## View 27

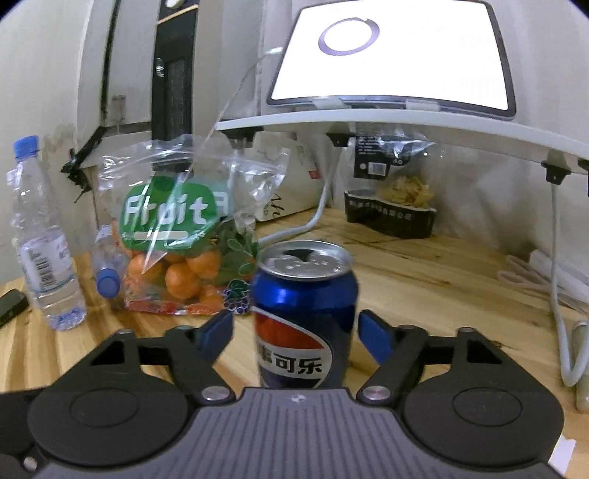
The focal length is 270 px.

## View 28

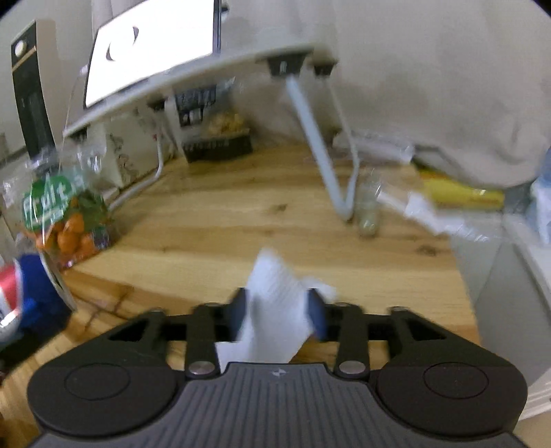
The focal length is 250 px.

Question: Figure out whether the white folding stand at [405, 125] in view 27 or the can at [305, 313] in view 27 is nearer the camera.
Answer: the can

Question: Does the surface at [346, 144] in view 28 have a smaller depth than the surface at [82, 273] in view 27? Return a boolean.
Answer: false

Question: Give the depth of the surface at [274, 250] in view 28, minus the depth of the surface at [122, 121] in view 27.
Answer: -7.6 inches

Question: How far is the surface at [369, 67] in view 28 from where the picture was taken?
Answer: about 16.8 inches

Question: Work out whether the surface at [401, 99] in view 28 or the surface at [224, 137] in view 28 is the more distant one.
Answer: the surface at [224, 137] in view 28

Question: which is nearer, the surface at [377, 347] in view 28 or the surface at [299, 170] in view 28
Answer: the surface at [377, 347] in view 28

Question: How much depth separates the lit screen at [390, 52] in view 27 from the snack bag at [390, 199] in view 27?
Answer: about 12.8 inches

